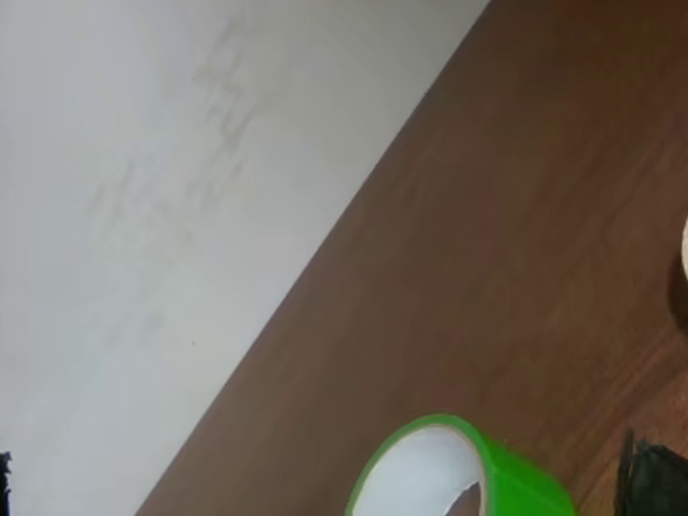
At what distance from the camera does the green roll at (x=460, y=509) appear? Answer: ~12.3 inches
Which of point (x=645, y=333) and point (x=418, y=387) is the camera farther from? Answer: point (x=418, y=387)
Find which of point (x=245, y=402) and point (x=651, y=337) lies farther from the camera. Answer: point (x=245, y=402)
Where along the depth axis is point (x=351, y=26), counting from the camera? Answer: ~24.0 inches
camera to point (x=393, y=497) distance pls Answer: ~11.9 inches
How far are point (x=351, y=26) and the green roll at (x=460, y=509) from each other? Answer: ~18.0 inches
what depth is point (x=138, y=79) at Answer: ~22.1 inches
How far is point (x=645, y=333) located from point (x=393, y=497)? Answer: ~5.3 inches
